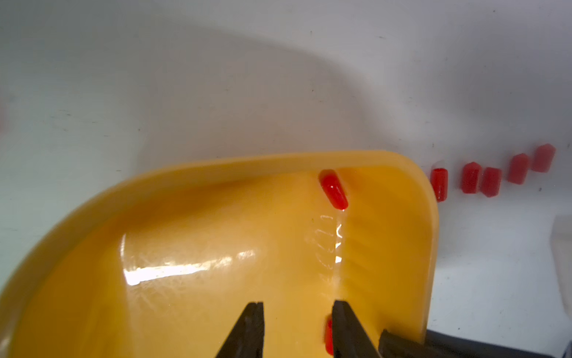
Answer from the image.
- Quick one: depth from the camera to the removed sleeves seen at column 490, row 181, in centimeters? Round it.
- That's 20 centimeters.
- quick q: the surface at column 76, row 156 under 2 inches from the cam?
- no
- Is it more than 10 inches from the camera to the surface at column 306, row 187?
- no
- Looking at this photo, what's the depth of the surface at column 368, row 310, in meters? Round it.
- The surface at column 368, row 310 sits about 0.17 meters away.
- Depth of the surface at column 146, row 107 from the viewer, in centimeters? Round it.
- Roughly 13 centimeters.
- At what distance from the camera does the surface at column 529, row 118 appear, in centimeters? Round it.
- Roughly 20 centimeters from the viewpoint.
